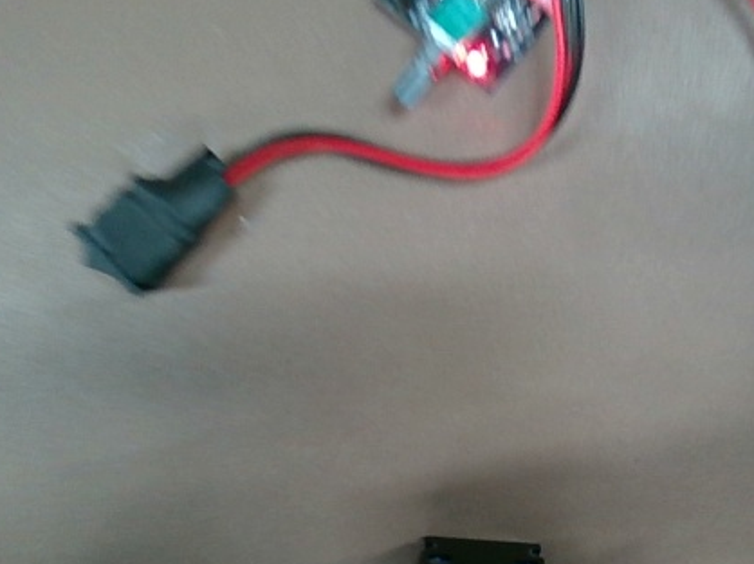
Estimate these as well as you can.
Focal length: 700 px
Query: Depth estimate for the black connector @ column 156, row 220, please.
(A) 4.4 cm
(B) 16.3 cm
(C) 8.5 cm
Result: (B) 16.3 cm
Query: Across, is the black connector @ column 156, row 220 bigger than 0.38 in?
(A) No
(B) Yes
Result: (B) Yes
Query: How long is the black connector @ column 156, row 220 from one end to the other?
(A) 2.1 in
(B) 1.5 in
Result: (B) 1.5 in
